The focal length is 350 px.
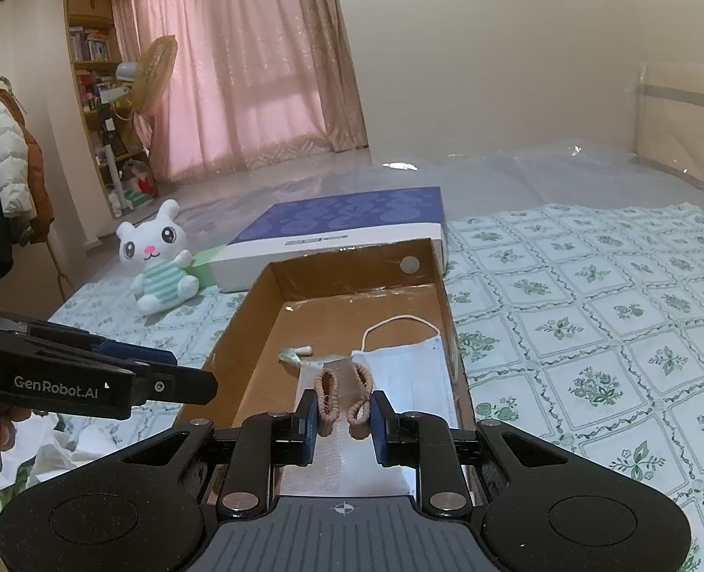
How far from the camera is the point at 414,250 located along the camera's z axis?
439 mm

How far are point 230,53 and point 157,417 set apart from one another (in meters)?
2.094

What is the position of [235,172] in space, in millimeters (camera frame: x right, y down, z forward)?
(-698, -697, 2001)

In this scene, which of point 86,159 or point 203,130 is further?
point 203,130

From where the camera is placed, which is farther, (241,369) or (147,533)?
(241,369)

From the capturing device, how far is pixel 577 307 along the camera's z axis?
34.9cm

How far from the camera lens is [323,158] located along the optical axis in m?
1.771

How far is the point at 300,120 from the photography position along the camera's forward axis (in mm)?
1890

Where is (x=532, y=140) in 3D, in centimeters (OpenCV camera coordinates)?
(71.0, -58.6, 118.8)

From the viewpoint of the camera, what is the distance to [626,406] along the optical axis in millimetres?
222

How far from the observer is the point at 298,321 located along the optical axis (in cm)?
44.0

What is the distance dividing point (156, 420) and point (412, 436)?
33.7 centimetres

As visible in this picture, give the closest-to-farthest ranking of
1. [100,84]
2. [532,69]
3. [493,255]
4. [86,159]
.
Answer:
[493,255] → [532,69] → [86,159] → [100,84]

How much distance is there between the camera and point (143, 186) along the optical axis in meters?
1.887

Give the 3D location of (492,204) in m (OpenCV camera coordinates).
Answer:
(0.293, -0.174, 0.688)

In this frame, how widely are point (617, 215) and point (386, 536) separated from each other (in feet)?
2.477

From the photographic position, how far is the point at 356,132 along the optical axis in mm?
1835

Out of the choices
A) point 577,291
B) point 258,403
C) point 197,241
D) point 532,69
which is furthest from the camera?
point 532,69

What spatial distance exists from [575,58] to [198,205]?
1.643 m

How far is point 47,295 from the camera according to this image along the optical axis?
1.215 meters

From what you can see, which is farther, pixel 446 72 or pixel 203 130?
pixel 203 130

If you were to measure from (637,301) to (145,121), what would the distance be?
2473 mm

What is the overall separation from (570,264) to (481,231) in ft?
0.589
